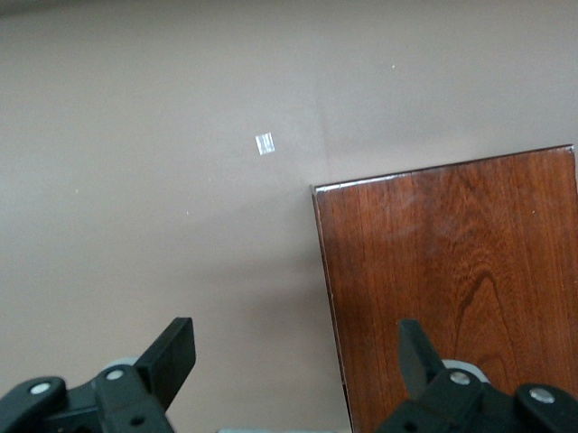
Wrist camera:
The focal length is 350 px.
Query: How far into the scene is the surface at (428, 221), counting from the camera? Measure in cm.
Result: 34.8 centimetres, roughly.
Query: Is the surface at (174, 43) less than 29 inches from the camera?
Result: yes
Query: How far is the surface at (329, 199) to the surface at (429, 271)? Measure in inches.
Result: Estimated: 4.9 inches.
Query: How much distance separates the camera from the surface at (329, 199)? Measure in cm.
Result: That's 34.7 centimetres.
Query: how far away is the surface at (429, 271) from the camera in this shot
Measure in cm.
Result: It's 35.3 centimetres away.
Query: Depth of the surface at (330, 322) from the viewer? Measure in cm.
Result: Roughly 57.0 centimetres.
